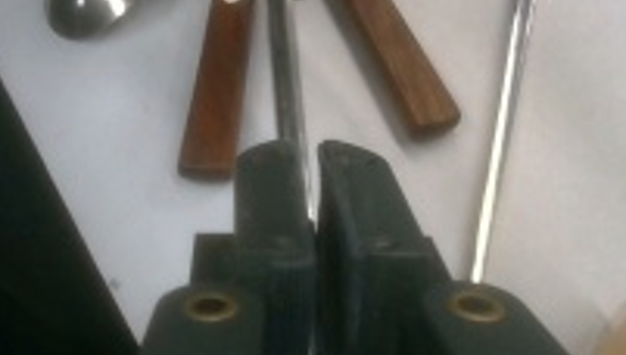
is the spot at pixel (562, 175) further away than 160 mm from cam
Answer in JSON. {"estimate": true}
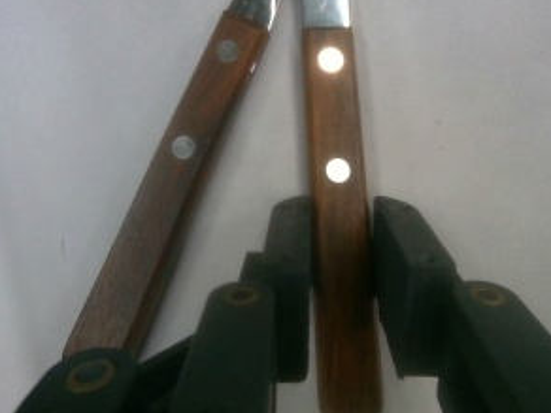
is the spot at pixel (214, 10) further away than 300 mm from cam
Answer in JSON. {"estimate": false}
